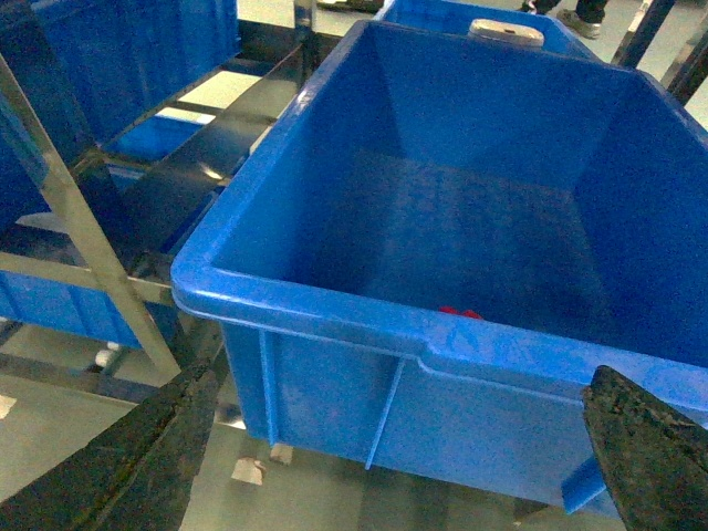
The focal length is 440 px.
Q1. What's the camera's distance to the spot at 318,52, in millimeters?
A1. around 961 millimeters

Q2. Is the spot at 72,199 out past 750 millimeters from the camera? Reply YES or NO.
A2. NO

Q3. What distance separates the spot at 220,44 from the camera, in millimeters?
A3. around 867 millimeters

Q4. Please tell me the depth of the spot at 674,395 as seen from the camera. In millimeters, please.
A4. around 176 millimeters

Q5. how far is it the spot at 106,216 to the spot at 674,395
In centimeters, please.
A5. around 40.9 centimeters

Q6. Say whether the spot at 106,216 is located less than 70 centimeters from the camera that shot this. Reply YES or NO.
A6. YES

